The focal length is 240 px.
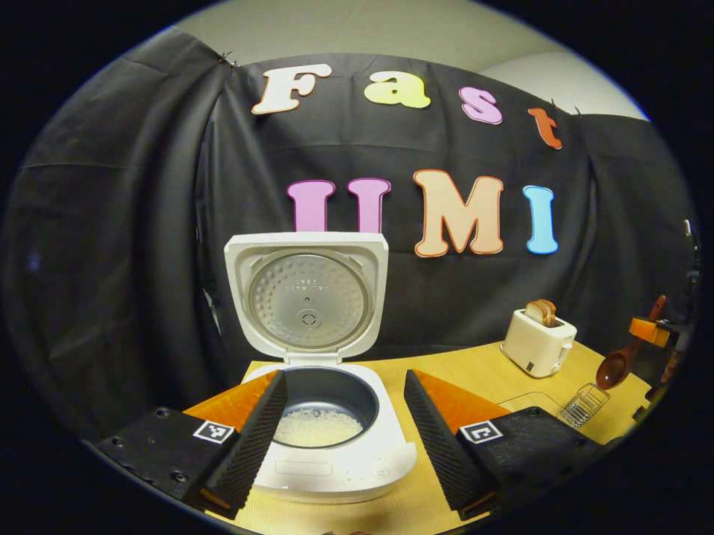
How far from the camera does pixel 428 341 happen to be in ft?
2.44

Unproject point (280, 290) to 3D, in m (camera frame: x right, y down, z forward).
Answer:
(-0.110, 0.038, 0.325)

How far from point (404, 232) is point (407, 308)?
0.875 ft

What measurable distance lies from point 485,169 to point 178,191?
907mm

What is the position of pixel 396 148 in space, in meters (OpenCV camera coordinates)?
(0.120, -0.394, 0.609)

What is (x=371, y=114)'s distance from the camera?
58.9cm

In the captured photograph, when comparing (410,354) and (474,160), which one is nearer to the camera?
(474,160)

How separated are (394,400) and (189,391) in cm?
59.6

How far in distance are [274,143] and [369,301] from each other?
623 millimetres

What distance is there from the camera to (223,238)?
0.58 metres

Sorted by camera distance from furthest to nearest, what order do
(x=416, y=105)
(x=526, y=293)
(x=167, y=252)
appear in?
(x=526, y=293) → (x=416, y=105) → (x=167, y=252)

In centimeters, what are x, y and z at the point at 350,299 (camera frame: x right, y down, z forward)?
(-0.9, 5.3, 34.2)

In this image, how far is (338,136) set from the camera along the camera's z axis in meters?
0.60

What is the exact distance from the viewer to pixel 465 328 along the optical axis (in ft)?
2.41

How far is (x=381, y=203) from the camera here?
2.104 ft

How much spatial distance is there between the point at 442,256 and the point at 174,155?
853 millimetres

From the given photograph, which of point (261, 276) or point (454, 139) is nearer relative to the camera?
point (261, 276)

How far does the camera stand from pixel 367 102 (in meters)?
0.58

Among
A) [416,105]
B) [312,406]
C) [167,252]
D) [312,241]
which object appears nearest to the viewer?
[312,241]

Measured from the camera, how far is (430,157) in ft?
2.00

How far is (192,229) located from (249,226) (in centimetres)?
17.1

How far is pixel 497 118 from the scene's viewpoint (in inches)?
22.52

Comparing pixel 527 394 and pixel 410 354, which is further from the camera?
pixel 410 354
